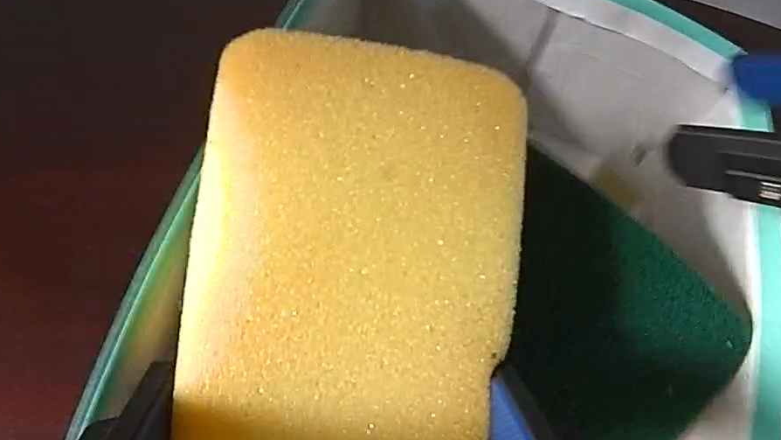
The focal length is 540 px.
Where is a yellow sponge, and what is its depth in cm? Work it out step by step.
Location: (351, 294)
Edge pixels: (186, 272), (513, 317)
Size in the image = √((513 - 186)² + (317 - 272)²) = 330 px
True size ≈ 7.0 cm
Depth = focal length × true size / size in the image = 540 × 7.0 / 330 = 11.5 cm
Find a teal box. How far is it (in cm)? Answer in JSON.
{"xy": [770, 329], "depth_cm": 12.5}
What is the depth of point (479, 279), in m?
0.111
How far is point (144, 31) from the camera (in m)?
0.301
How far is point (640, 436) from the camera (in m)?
0.142
